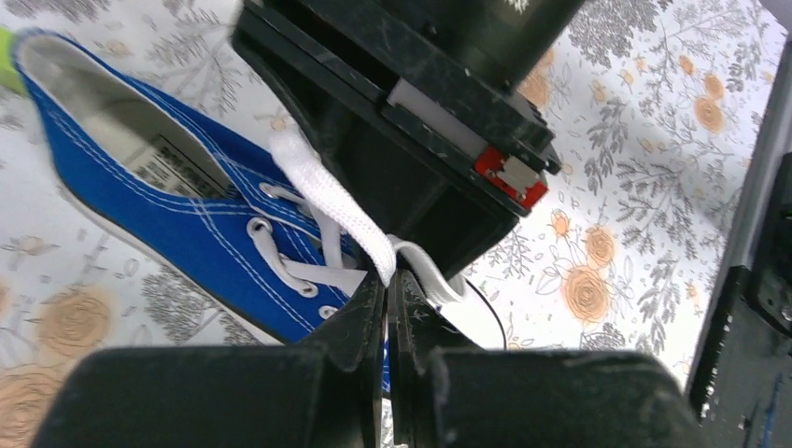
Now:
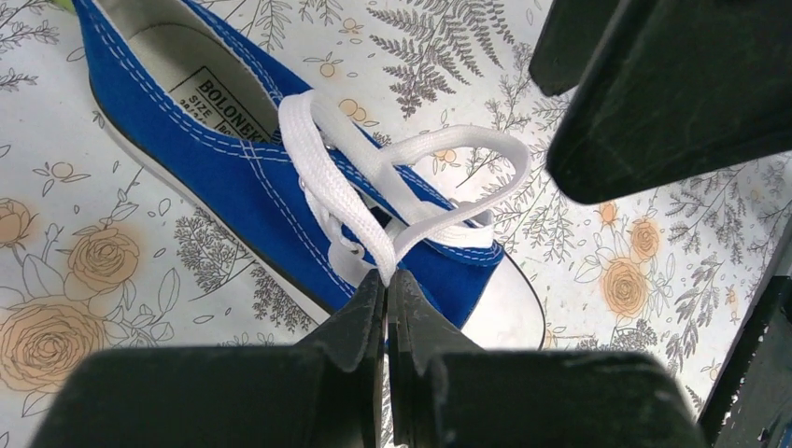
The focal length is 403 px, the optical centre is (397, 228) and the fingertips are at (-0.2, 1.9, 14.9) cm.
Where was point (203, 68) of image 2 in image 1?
[159, 137]
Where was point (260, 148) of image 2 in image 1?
[210, 204]
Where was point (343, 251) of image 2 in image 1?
[297, 290]
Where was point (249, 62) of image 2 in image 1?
[193, 129]
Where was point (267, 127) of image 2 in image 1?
[222, 183]
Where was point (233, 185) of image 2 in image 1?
[188, 240]
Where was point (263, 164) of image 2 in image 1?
[214, 218]
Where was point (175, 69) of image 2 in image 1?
[130, 141]
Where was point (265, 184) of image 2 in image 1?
[217, 236]
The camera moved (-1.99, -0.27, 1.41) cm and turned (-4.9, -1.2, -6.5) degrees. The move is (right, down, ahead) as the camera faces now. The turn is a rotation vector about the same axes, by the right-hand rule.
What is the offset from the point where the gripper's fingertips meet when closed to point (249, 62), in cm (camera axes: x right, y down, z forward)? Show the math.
Match in image 1: (193, 129)
Lens distortion: small
Corrected for the turn = (193, 129) rotated by (4.9, 1.2, 6.5) degrees = (213, 70)
Disparity in x = 213 - 249 = -36 px
Pixels from centre = 213 - 397 = -184 px
Depth = (focal length × move right - pixels from centre × move ahead) / disparity = (403 × (-1.99) - (-184) × 1.41) / (-36) = (-801.97 - (-259.44)) / (-36) = -542.53 / (-36) = 15.1 cm
Right of the camera = (x - centre x) × depth / focal length = (249 - 397) × 15.1 / 403 = -5.5 cm
Down from the camera = (y - centre y) × depth / focal length = (62 - 228) × 15.1 / 403 = -6.2 cm
From the fingertips = (right, down, depth) - fingertips = (-5.5, -6.2, 15.1) - (-0.2, 1.9, 14.9) = (-5.3, -8.1, 0.2) cm
Between the fingers? no
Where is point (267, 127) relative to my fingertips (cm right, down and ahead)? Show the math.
Match in image 1: (222, 183)
Lens distortion: small
Corrected for the turn = (222, 183) rotated by (4.9, 1.2, 6.5) degrees = (238, 129)
Disparity in x = 238 - 267 = -29 px
Pixels from centre = 238 - 397 = -159 px
Depth = (focal length × move right - pixels from centre × move ahead) / disparity = (403 × (-1.99) - (-159) × 1.41) / (-29) = (-801.97 - (-224.19)) / (-29) = -577.78 / (-29) = 19.9 cm
Right of the camera = (x - centre x) × depth / focal length = (267 - 397) × 19.9 / 403 = -6.4 cm
Down from the camera = (y - centre y) × depth / focal length = (127 - 228) × 19.9 / 403 = -5.0 cm
From the fingertips = (right, down, depth) - fingertips = (-6.4, -5.0, 19.9) - (-0.2, 1.9, 14.9) = (-6.2, -6.9, 5.0) cm
Between the fingers? no
